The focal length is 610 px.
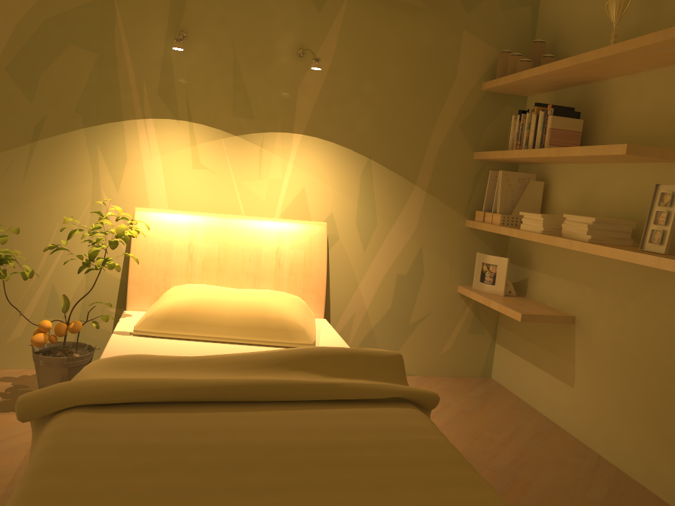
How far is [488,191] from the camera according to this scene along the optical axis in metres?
3.49

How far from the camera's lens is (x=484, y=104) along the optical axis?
3.57 metres

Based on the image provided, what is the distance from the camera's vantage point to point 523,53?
358 centimetres

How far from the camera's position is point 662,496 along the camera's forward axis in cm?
241

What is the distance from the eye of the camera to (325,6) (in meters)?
3.29

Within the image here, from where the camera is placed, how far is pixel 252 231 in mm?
3272

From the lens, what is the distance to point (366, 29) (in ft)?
11.0

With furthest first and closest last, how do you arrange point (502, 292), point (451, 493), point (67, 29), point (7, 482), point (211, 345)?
point (502, 292), point (67, 29), point (211, 345), point (7, 482), point (451, 493)

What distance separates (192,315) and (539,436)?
174 centimetres

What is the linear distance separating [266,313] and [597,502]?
1.54m

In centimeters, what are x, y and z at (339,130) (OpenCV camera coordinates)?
(1, -68, 340)

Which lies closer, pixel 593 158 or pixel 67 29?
pixel 593 158

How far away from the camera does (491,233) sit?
369 cm

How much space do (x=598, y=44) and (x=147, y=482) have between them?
9.28 ft

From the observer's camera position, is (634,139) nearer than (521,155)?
Yes

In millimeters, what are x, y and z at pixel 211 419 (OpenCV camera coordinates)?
(-357, 474, 1733)

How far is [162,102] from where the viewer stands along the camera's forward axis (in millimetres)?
3176

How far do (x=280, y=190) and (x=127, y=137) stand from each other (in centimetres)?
83

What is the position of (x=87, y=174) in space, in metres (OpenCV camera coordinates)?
(-1.28, -0.40, 3.14)

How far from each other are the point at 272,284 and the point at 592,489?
177 centimetres

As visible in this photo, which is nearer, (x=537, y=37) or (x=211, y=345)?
(x=211, y=345)

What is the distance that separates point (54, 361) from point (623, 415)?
2494mm

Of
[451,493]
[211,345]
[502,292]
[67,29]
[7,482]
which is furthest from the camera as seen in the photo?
[502,292]
